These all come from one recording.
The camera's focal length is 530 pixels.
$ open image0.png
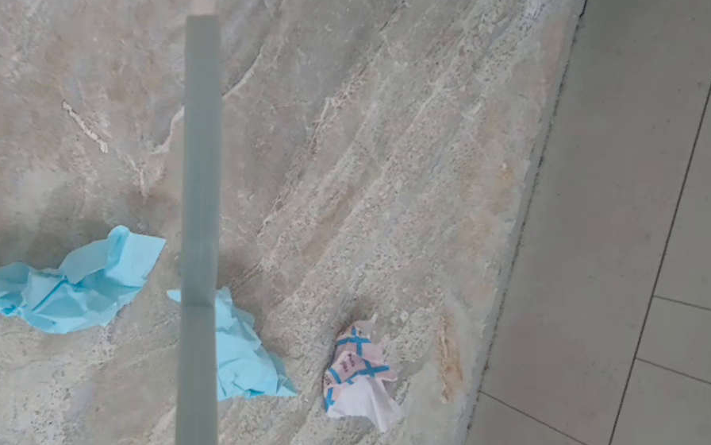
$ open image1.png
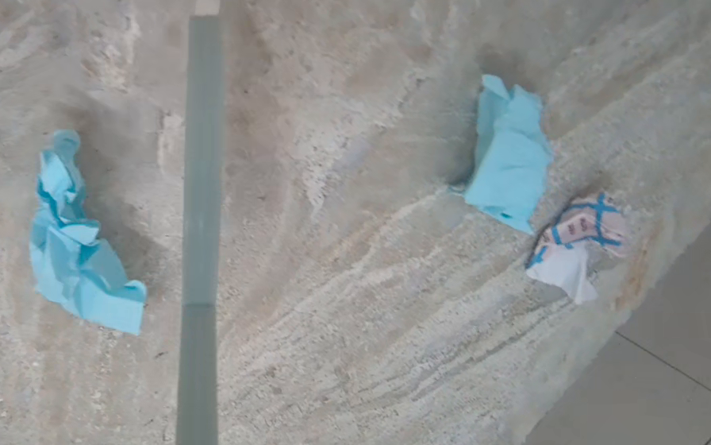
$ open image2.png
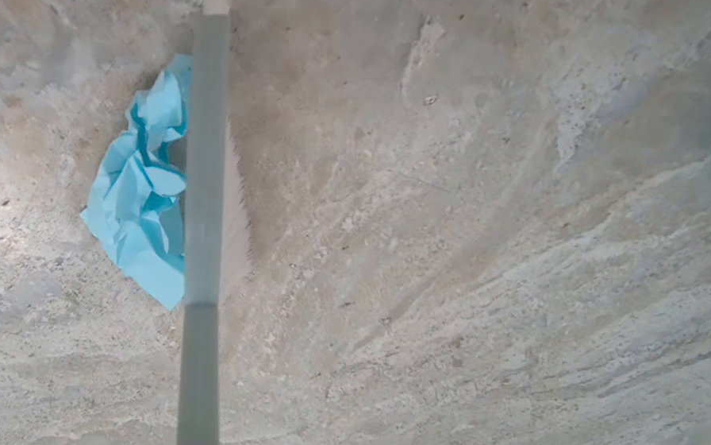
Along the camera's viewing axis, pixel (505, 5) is 20.9 cm out.
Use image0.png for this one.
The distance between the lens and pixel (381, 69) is 30.6 cm.
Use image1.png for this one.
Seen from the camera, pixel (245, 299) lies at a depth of 26.0 cm.
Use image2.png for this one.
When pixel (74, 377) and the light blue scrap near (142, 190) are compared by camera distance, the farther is pixel (74, 377).
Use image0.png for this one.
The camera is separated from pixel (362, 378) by 31.0 cm.
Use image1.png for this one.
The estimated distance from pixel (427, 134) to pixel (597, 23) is 9.7 cm.
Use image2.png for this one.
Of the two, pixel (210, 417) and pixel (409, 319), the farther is pixel (409, 319).
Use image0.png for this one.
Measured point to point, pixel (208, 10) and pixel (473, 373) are 27.2 cm apart.
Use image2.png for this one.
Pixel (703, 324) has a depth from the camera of 34.1 cm.
